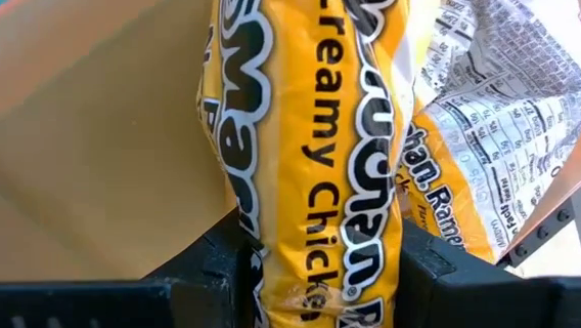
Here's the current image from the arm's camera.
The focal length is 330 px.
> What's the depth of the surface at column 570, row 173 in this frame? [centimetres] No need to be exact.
~17 cm
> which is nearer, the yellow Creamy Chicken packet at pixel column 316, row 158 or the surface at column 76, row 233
The yellow Creamy Chicken packet at pixel column 316, row 158
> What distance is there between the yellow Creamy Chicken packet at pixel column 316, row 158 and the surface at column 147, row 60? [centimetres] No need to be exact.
~11 cm
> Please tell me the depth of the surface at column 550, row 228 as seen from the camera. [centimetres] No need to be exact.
~24 cm
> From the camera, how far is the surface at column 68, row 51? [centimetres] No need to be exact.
~13 cm
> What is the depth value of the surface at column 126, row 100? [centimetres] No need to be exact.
~14 cm
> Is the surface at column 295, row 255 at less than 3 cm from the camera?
No
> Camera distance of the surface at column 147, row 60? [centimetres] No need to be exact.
~14 cm
